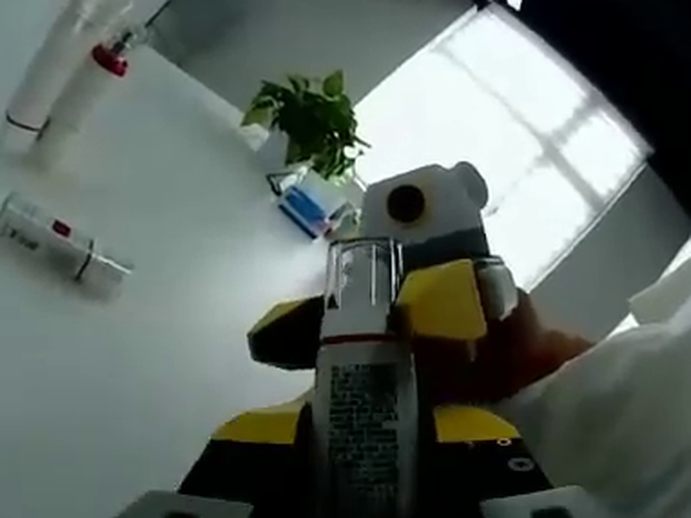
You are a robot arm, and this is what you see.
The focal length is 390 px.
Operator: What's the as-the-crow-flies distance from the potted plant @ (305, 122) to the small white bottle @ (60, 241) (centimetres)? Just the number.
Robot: 96.3
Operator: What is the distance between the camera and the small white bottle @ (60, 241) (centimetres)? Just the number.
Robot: 22.5
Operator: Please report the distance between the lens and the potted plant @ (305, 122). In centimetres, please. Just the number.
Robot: 109.5
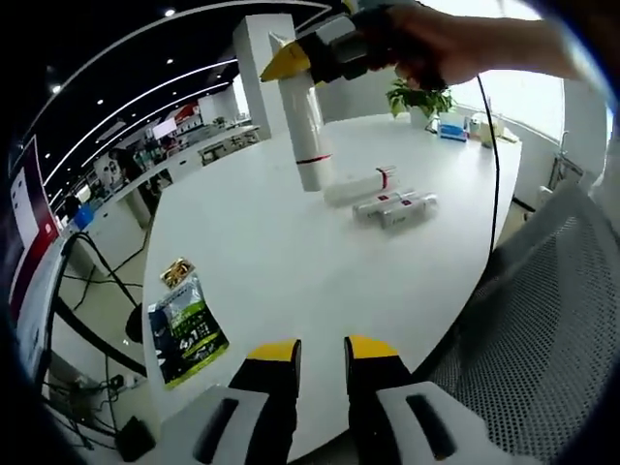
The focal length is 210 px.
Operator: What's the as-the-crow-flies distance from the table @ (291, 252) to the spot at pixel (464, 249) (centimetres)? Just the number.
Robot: 25.7
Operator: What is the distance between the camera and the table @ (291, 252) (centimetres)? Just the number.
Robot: 29.6
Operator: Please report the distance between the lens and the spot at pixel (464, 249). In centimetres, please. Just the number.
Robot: 24.4
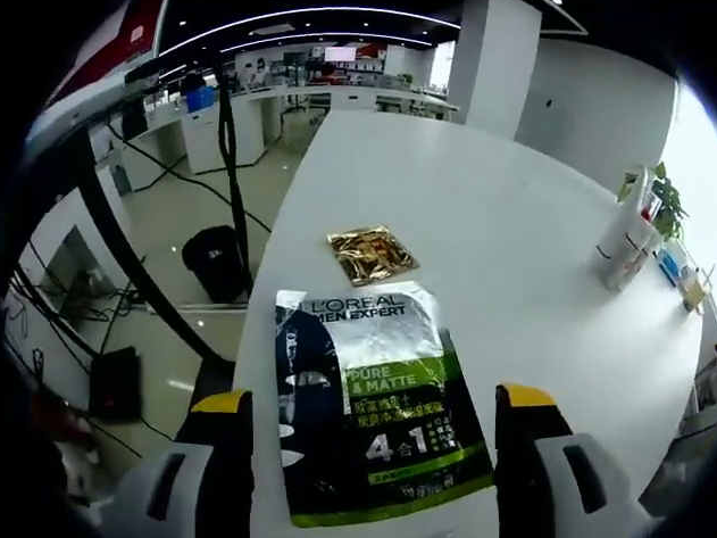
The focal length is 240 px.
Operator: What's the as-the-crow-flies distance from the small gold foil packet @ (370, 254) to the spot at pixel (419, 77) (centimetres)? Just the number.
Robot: 566.6
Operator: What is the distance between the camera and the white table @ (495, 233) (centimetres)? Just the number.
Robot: 24.4
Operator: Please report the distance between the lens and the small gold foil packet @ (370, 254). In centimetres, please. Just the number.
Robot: 20.2
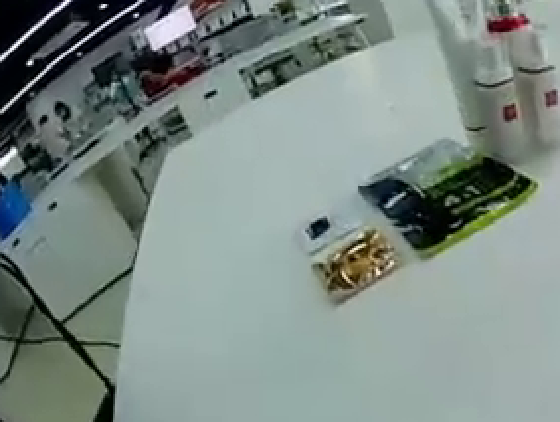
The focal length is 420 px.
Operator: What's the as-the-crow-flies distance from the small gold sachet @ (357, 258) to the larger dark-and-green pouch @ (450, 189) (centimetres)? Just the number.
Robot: 10.3
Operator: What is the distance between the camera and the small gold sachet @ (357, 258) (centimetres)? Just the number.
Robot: 31.5
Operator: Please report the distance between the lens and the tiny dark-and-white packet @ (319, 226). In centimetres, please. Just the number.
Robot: 38.2
